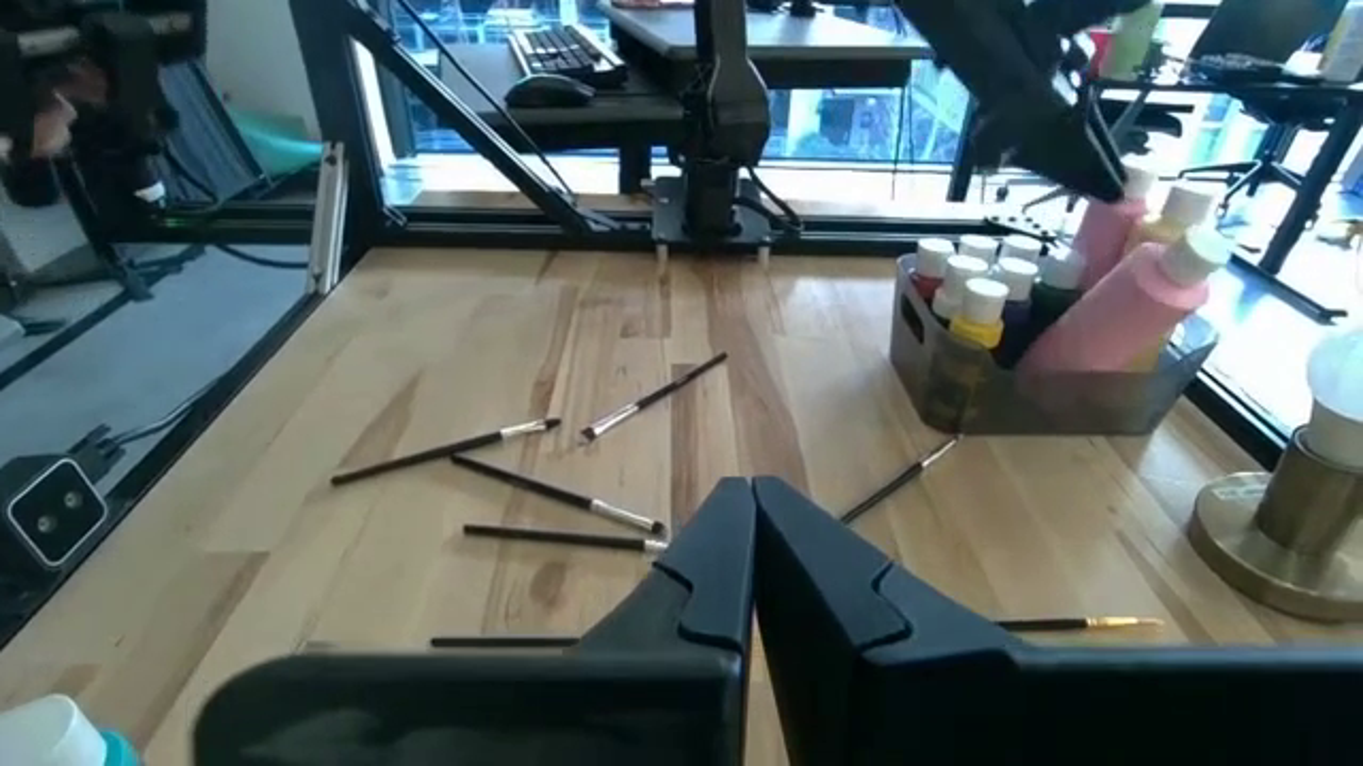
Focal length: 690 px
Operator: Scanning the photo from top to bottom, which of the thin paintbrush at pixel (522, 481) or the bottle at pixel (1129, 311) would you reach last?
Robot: the thin paintbrush
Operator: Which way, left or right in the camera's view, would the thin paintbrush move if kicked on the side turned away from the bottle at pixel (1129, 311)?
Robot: right
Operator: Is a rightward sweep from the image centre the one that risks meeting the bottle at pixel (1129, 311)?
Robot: yes
